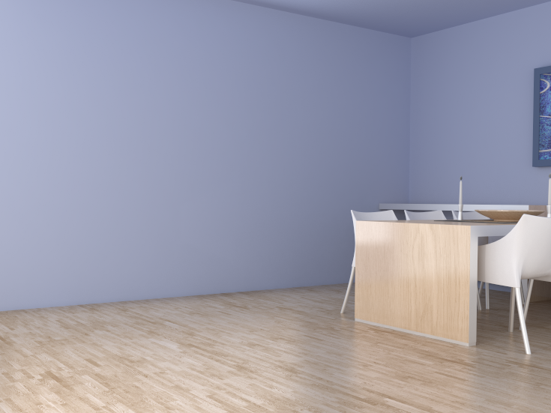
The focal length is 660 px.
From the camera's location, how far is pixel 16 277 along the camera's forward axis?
16.6ft

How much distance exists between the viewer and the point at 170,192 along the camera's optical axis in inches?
228

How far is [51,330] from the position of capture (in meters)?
4.29

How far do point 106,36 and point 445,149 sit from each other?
3.67 metres

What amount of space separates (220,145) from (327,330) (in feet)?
7.71

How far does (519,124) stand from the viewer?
6354mm

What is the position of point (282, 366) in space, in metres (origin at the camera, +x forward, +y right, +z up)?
(3.42, 0.03, -0.82)

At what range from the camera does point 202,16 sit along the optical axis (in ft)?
19.5

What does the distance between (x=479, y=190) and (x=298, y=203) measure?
1.83m

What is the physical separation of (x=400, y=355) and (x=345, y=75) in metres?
3.91

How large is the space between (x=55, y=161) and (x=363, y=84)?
11.2 feet

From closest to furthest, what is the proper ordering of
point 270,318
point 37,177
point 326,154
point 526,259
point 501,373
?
point 501,373 < point 526,259 < point 270,318 < point 37,177 < point 326,154

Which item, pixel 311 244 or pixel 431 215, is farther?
pixel 311 244

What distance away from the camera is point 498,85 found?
655 centimetres

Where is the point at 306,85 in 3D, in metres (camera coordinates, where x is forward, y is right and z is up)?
(6.64, 0.31, 1.21)

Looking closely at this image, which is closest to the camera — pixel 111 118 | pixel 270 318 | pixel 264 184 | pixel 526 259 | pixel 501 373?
pixel 501 373

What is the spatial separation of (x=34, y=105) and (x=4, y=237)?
1.04 m

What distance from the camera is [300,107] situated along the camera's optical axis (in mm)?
6607

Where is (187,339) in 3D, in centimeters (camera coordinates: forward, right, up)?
(406, -54, -81)

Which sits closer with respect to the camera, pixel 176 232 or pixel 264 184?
pixel 176 232

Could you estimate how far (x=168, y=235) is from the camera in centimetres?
579

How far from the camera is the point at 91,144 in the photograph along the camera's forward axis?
5.38 metres

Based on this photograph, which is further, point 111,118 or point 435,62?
point 435,62
